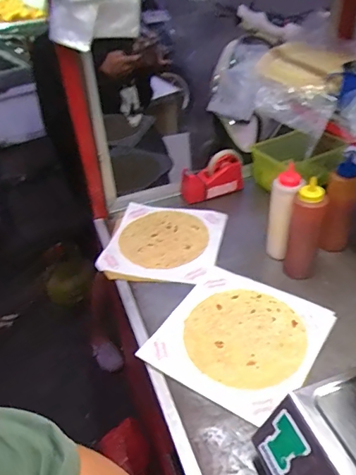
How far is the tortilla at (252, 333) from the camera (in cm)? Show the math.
Edges: (183, 339), (307, 339)
Real span: about 21.6 cm
Apparent span = 307 - 183 = 124 px
Focal length: about 410 px
Distance = focal length * real span / apparent span = 410 * 21.6 / 124 = 71.4 cm
